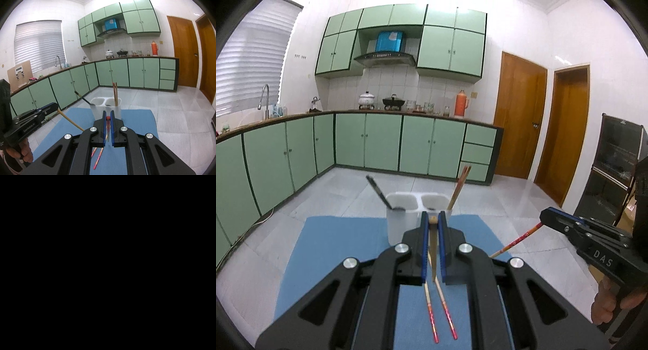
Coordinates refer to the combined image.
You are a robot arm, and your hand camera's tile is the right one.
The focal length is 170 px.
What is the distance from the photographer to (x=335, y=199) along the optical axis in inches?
53.61

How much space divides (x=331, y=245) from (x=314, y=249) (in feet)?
0.171

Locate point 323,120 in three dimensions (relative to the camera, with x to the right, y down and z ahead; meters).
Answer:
(-1.296, -0.676, 1.575)

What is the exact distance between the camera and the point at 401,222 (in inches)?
13.73

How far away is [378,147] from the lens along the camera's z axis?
1.959 m

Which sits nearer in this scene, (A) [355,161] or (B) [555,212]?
(B) [555,212]

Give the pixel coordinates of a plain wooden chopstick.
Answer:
(433, 259)

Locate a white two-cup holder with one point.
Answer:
(417, 212)

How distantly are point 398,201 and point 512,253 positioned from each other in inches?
41.02

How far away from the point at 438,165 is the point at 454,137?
1.316 feet

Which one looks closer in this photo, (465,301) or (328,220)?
(465,301)

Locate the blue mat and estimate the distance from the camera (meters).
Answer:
(338,250), 0.330 meters

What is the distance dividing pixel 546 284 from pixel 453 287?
1.024 feet

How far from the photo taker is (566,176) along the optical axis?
187.1cm

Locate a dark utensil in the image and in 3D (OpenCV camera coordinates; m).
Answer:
[378, 191], at (-0.100, 0.027, 0.294)

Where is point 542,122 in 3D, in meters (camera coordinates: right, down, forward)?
(1.865, -0.932, 2.262)

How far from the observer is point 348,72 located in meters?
1.810

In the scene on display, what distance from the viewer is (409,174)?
2.089 m

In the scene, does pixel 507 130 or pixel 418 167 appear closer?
pixel 418 167

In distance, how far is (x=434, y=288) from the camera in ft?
0.945

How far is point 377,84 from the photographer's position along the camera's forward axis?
6.957 ft

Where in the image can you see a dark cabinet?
(616, 167)
